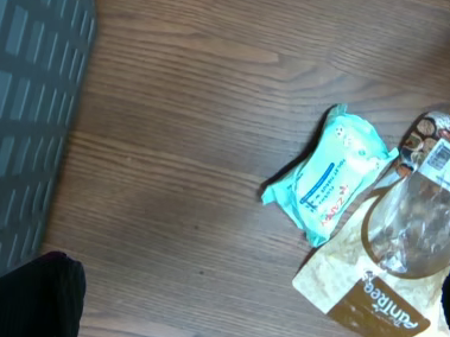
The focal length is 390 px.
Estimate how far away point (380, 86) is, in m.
0.394
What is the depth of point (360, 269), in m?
0.358
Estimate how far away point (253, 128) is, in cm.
38.3
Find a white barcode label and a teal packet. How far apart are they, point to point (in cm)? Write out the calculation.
White barcode label: pixel (447, 167), depth ≈ 35.7 cm
Teal packet: pixel (318, 188), depth ≈ 35.4 cm
Gap across the image ≈ 12.1 cm
Depth gap = 35.7 - 35.4 = 0.3 cm
Total distance = sqrt(gap across the image^2 + depth gap^2) = sqrt(12.1^2 + 0.3^2) = 12.1 cm
